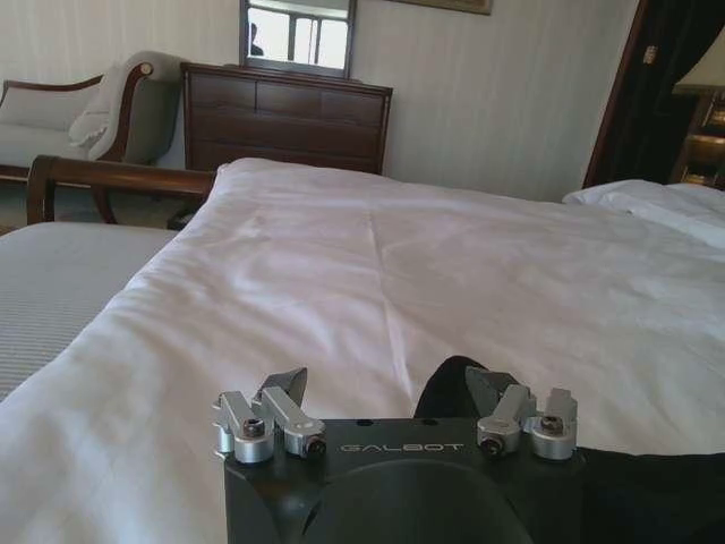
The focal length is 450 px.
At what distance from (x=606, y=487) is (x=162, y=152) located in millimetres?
3004

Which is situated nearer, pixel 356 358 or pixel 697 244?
pixel 356 358

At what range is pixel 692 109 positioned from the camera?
2.85 meters

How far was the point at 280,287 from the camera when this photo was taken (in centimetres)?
51.2

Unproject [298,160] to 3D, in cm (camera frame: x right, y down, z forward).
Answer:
(-39.0, -69.3, 263.2)

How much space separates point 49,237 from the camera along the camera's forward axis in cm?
101.1

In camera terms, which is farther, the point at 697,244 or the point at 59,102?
the point at 59,102

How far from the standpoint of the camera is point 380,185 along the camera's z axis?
1.07 metres

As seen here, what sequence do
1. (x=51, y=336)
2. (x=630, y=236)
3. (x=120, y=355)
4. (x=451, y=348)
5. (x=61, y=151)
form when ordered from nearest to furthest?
(x=120, y=355)
(x=451, y=348)
(x=51, y=336)
(x=630, y=236)
(x=61, y=151)

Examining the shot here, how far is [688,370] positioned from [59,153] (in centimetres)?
282.3

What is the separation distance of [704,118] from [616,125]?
1050 mm

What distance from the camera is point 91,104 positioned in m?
2.49

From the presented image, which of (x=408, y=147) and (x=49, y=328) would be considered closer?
(x=49, y=328)

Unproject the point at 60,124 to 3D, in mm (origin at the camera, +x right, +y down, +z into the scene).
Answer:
(-1856, -939, 2701)

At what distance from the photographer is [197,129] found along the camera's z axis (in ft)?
8.26

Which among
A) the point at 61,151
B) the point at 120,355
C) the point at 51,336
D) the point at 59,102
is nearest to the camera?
the point at 120,355

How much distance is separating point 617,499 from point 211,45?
10.468ft

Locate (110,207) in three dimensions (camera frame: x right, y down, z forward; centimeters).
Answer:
(-135.1, -37.2, 235.9)

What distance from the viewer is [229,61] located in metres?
2.83

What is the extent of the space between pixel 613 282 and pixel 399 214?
0.37 meters

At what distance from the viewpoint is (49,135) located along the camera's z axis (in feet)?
7.99

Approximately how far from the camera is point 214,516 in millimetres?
237

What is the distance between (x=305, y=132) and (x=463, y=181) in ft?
4.20
